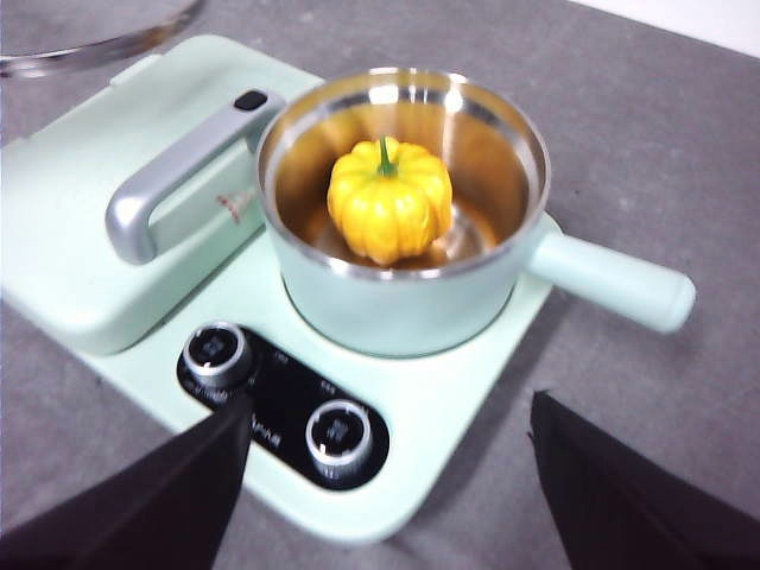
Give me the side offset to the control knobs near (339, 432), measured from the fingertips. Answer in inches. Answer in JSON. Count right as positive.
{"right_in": -1}
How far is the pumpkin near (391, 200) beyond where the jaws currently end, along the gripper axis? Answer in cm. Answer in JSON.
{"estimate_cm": 21}
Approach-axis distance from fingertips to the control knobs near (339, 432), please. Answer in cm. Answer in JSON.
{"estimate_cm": 12}
